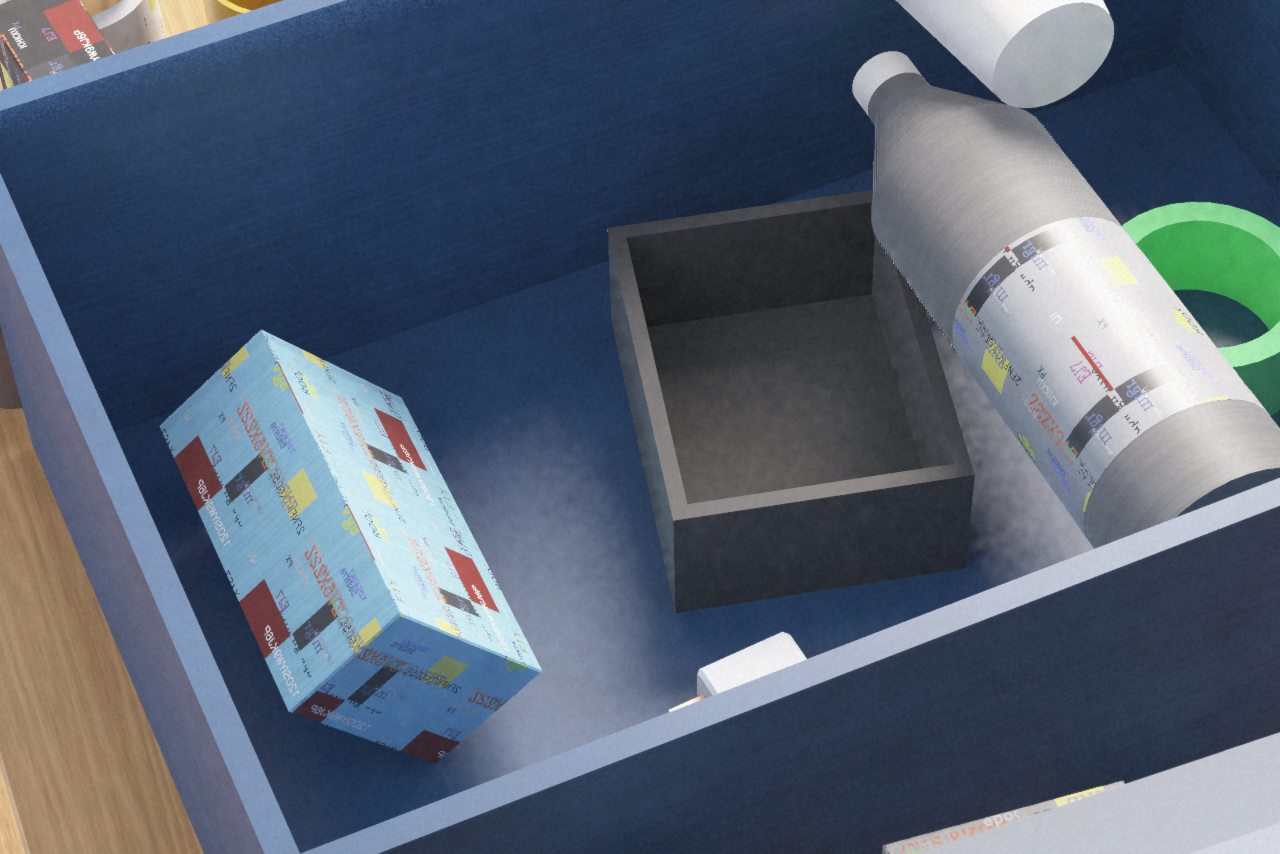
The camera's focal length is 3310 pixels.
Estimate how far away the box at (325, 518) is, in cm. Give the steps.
Physical span: about 19.1 cm
Edge pixels: (239, 350), (447, 753)
Span in the image = sqrt((447 - 239)^2 + (753 - 350)^2) = 454 px
Depth = focal length * physical span / span in the image = 3310 * 19.1 / 454 = 139.3 cm
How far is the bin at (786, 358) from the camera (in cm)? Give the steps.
Physical span: about 18.0 cm
Edge pixels: (763, 206), (822, 589)
Span in the image = sqrt((822 - 763)^2 + (589 - 206)^2) = 388 px
Depth = focal length * physical span / span in the image = 3310 * 18.0 / 388 = 153.6 cm
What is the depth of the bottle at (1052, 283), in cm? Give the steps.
Physical span: about 8.6 cm
Edge pixels: (956, 352), (1126, 232)
Span in the image = sqrt((1126 - 956)^2 + (352 - 232)^2) = 208 px
Depth = focal length * physical span / span in the image = 3310 * 8.6 / 208 = 136.9 cm
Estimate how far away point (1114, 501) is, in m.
1.301
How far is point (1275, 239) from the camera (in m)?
1.505
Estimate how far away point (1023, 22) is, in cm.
139.9
